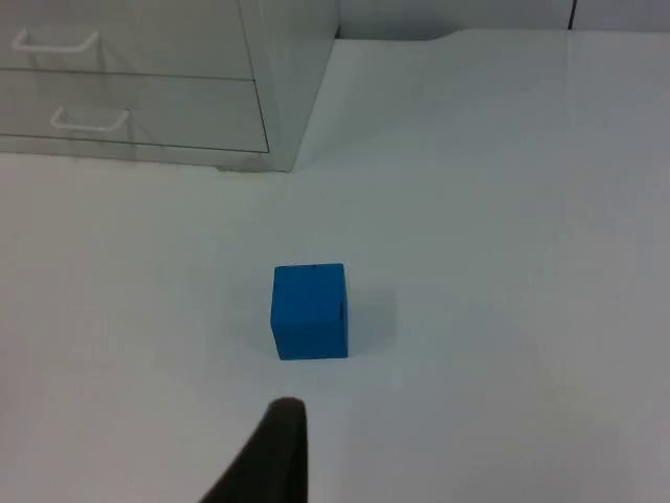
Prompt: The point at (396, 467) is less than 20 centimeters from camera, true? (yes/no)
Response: no

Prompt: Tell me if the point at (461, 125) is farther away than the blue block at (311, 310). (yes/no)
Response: yes

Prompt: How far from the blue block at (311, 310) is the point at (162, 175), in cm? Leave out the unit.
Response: 25.3

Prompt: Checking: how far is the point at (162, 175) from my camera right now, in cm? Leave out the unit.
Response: 59.2

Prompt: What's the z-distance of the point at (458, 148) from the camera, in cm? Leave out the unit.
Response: 58.5

